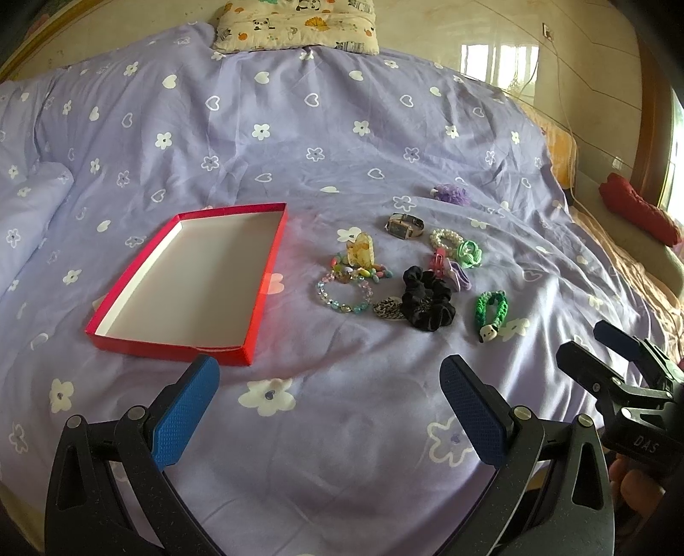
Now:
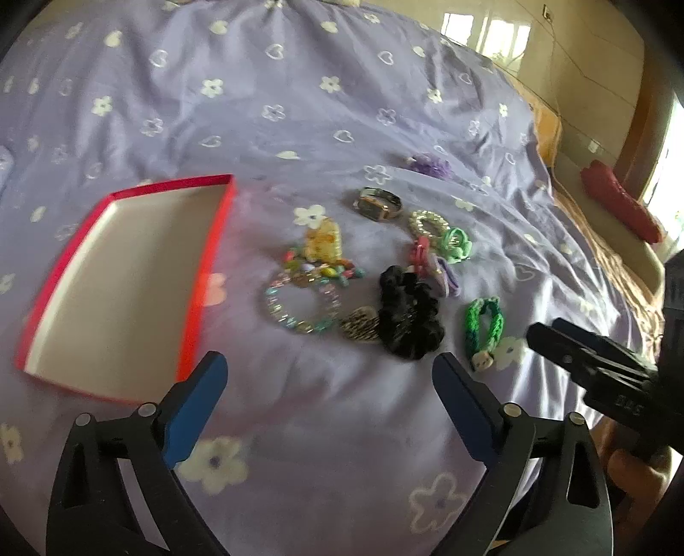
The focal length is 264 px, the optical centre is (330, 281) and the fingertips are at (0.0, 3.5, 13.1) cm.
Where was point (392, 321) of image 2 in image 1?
[412, 300]
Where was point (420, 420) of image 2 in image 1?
[435, 370]
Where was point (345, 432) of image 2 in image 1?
[375, 375]
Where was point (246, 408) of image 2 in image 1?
[299, 358]
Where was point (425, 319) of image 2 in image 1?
[439, 302]
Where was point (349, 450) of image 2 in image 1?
[378, 388]
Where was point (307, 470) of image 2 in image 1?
[344, 401]
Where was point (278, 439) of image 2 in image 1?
[323, 379]
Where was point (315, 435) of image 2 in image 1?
[352, 376]
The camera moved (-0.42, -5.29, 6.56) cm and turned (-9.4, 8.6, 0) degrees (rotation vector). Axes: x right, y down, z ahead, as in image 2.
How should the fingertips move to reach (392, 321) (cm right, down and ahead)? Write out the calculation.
Match in image 1: (412, 300)
Lens distortion: small
With the camera's turn undone = (412, 300) rotated by (9.4, -8.6, 0) degrees = (370, 257)
Disparity in y = 257 − 321 = -64 px
Pixels from centre = 257 − 281 = -24 px
Depth = (focal length × move down − pixels from centre × move ahead) / disparity = (264 × (-5.29) − (-24) × 6.56) / (-64) = (-1396.56 − (-157.44)) / (-64) = -1239.12 / (-64) = 19.4 cm
Right of the camera = (x − centre x) × depth / focal length = (392 − 330) × 19.4 / 264 = 4.6 cm
Down from the camera = (y − centre y) × depth / focal length = (321 − 281) × 19.4 / 264 = 2.9 cm
Offset = (right, down, depth) − fingertips = (4.6, 2.9, 19.4) − (0.0, 3.5, 13.1) = (4.6, -0.6, 6.3) cm
Between the fingers? no
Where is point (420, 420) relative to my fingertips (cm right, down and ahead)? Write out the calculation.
Match in image 1: (435, 370)
Lens distortion: too large to triangulate
Depth ≈ 15.1 cm
Right of the camera ≈ 5.9 cm
Down from the camera ≈ 9.3 cm
Offset = (right, down, depth) − fingertips = (5.9, 9.3, 15.1) − (0.0, 3.5, 13.1) = (5.9, 5.8, 2.0) cm
Between the fingers? no
